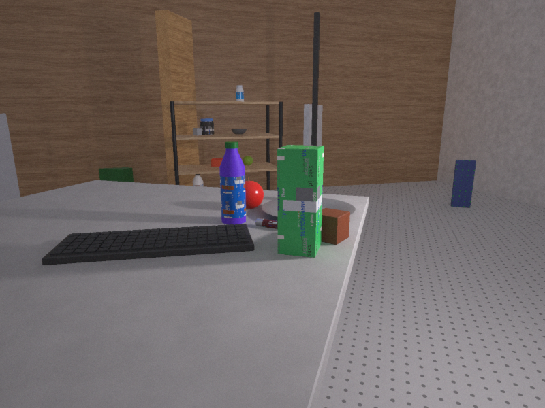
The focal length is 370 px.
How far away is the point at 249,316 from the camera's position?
458 millimetres

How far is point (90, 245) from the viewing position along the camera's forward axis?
66.7 cm

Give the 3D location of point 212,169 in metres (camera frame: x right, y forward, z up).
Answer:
(-0.335, 2.058, 0.193)

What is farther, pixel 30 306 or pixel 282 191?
pixel 282 191

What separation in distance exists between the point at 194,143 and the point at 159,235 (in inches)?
78.44

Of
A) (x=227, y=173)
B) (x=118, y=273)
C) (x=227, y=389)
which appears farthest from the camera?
(x=227, y=173)

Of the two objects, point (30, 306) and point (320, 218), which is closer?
point (30, 306)

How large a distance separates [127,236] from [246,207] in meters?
0.328

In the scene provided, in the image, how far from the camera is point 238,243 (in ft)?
2.218

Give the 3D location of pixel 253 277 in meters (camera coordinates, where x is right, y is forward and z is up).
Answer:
(-0.030, 0.568, -0.114)

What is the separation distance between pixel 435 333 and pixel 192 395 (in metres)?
1.413

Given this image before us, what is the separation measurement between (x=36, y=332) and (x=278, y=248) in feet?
1.226

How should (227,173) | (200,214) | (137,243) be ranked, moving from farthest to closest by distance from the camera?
1. (200,214)
2. (227,173)
3. (137,243)

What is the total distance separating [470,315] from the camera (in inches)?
63.50

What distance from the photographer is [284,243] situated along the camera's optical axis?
2.138 feet

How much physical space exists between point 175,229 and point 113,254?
0.473ft

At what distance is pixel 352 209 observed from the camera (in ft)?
2.967

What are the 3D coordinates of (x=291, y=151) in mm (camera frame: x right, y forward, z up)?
(32, 609, 88)

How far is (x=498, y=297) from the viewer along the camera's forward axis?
5.813 ft

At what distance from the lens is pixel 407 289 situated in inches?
73.14

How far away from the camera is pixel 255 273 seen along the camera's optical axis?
1.904 feet

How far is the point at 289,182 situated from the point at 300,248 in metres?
0.119
